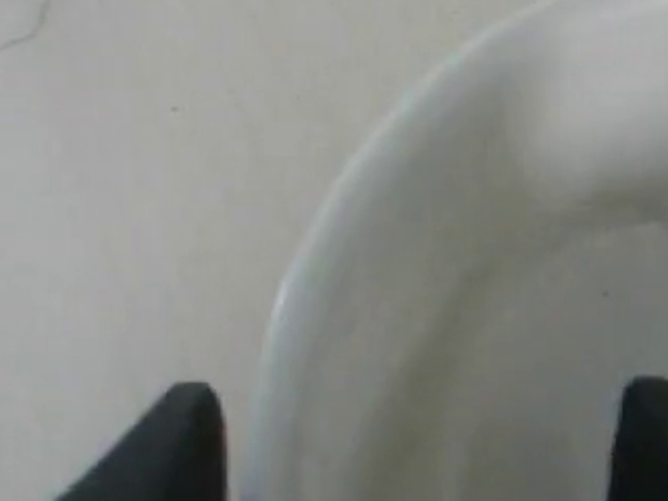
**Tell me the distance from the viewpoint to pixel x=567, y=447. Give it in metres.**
roughly 0.150 metres

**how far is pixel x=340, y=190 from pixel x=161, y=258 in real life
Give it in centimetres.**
roughly 2.9 centimetres

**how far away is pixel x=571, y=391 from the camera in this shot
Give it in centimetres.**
roughly 15.3 centimetres

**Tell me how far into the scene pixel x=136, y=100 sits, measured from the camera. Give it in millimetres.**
roughly 170 millimetres

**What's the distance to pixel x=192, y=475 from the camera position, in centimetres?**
roughly 10.2 centimetres

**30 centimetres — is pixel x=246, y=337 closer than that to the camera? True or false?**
true

